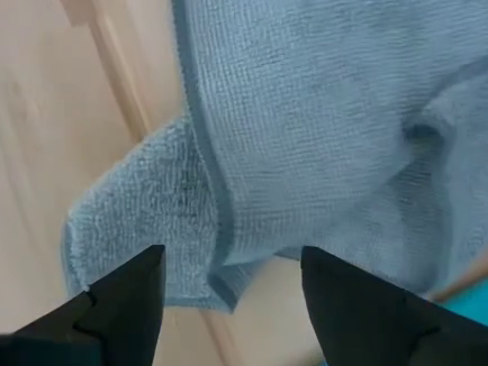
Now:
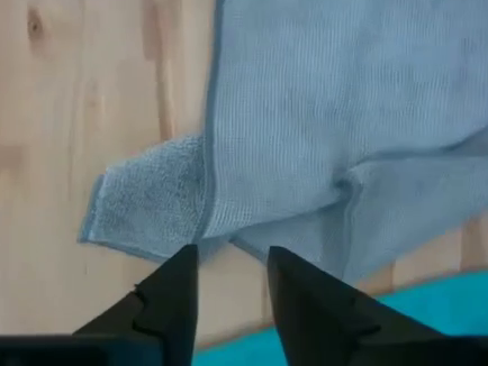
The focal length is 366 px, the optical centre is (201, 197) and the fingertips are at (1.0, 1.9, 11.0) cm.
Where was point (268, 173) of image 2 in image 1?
[301, 147]
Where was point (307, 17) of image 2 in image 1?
out of view
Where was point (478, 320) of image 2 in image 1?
out of view
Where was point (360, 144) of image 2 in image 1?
[435, 61]
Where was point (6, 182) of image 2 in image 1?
out of view
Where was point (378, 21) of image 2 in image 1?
out of view
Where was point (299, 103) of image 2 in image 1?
[325, 19]
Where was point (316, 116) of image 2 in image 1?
[357, 33]
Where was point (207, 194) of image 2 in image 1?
[217, 200]
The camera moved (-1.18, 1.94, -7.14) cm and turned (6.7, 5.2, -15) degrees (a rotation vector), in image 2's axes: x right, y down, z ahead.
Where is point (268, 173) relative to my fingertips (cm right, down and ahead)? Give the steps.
Match in image 1: (301, 147)
Lens distortion: small
Corrected for the turn = (301, 147) rotated by (-6.7, -5.2, 15) degrees = (270, 213)
Parallax in y = 213 − 173 = 40 px
Pixels from centre = 213 − 197 = 16 px
Depth = (focal length × move down − pixels from centre × move ahead) ÷ parallax = (366 × 1.94 − 16 × (-7.14)) ÷ 40 = (710.04 − (-114.24)) ÷ 40 = 824.28 ÷ 40 = 20.6 cm
Right of the camera = (x − centre x) × depth ÷ focal length = (268 − 201) × 20.6 ÷ 366 = 3.8 cm
Down from the camera = (y − centre y) × depth ÷ focal length = (173 − 197) × 20.6 ÷ 366 = -1.4 cm
Offset = (right, down, depth) − fingertips = (3.8, -1.4, 20.6) − (1.0, 1.9, 11.0) = (2.8, -3.3, 9.6) cm
Would closing now pinch that exact spot? no
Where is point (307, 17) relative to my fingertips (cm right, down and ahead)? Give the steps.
Match in image 1: out of view, so can't triangulate
Estimated depth ≈ 21.2 cm
Right of the camera ≈ 6.2 cm
Down from the camera ≈ -10.6 cm
Offset = (right, down, depth) − fingertips = (6.2, -10.6, 21.2) − (1.0, 1.9, 11.0) = (5.2, -12.5, 10.2) cm
Would closing now pinch that exact spot? no
